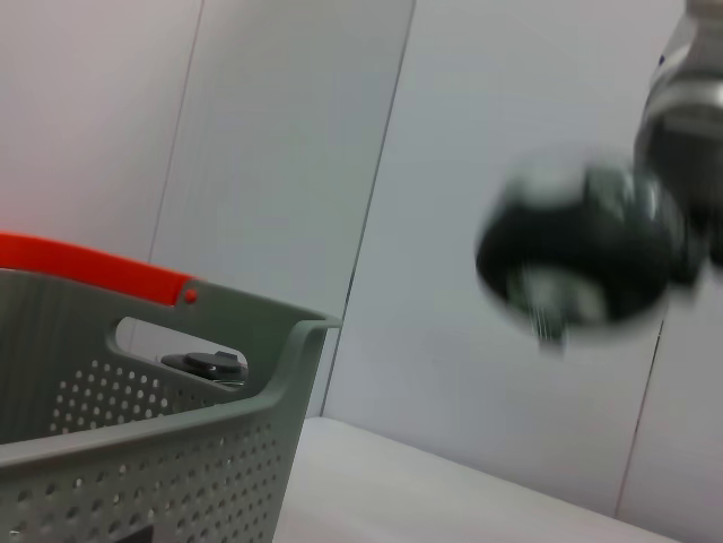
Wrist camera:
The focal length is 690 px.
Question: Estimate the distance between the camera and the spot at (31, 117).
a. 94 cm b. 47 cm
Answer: b.

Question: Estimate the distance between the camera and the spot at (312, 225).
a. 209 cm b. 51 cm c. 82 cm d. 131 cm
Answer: c.

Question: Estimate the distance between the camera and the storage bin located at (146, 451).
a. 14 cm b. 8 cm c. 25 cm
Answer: c.

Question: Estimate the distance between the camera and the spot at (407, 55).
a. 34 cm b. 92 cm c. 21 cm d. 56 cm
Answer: b.

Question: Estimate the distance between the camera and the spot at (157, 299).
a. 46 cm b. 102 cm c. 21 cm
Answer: a.

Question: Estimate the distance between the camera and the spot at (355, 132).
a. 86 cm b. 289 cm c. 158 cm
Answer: a.

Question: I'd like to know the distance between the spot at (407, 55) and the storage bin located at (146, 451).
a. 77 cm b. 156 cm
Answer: a.

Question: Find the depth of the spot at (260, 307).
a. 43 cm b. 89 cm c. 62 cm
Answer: a.

